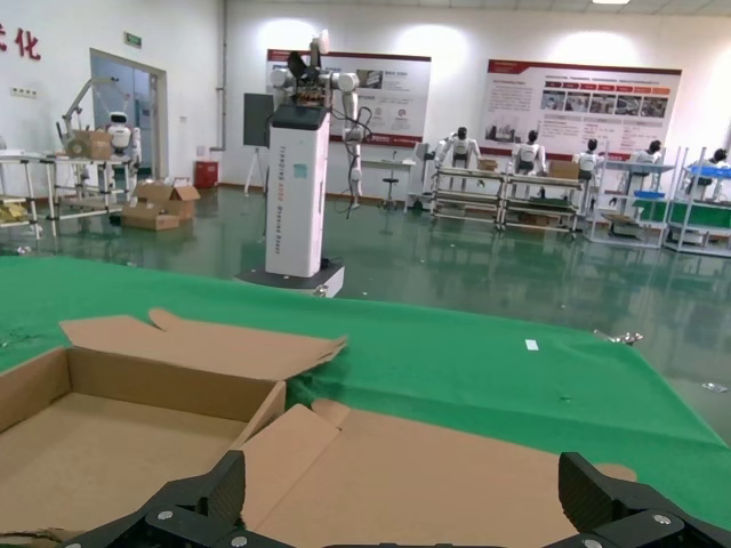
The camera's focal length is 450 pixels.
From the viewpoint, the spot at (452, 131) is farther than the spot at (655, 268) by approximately 6 feet.
